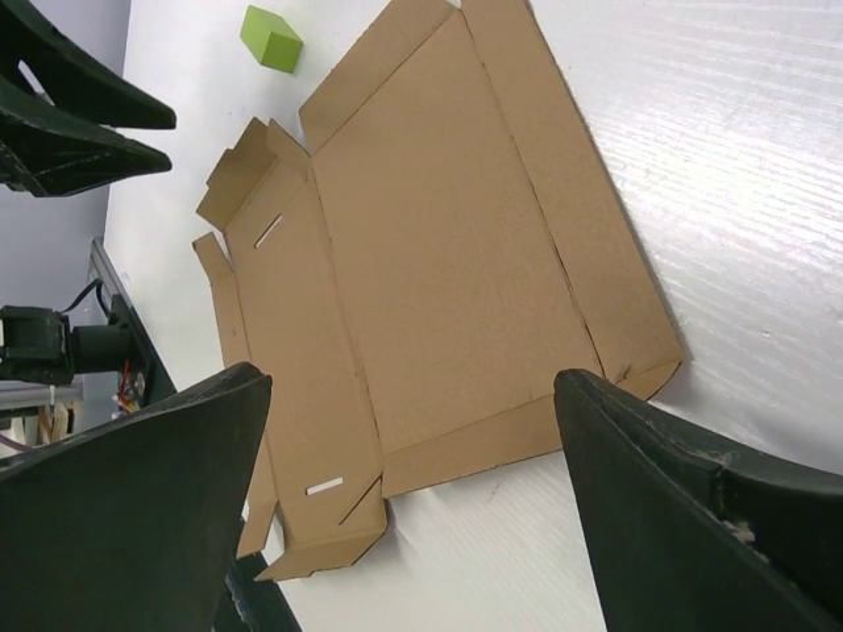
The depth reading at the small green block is 35 cm.
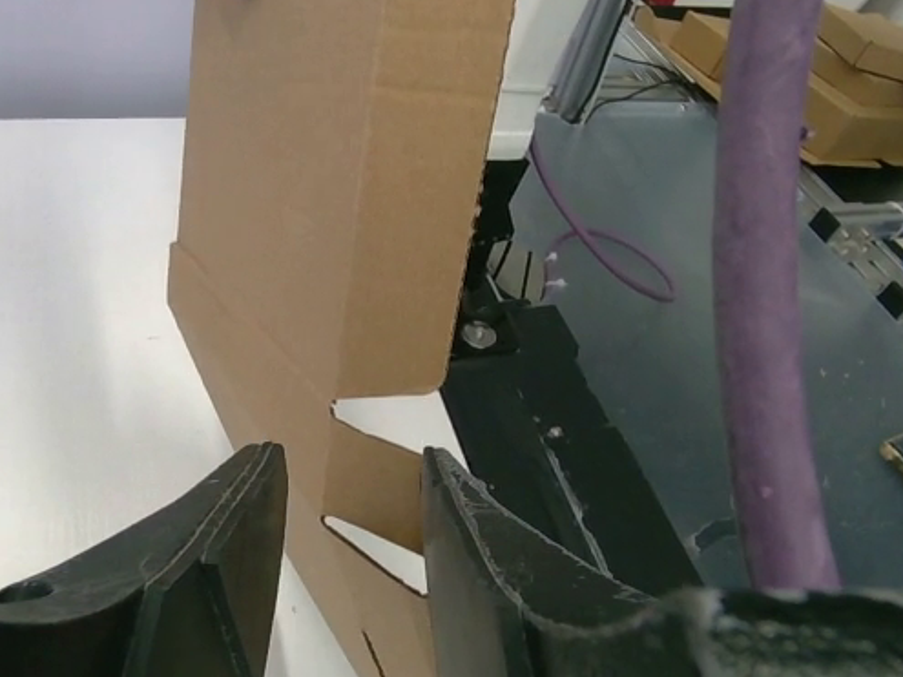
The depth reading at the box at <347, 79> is 15 cm.
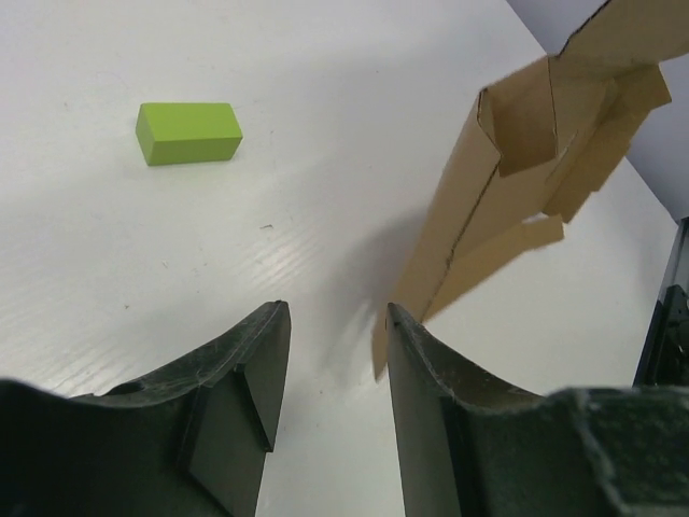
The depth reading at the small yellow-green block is 22 cm.
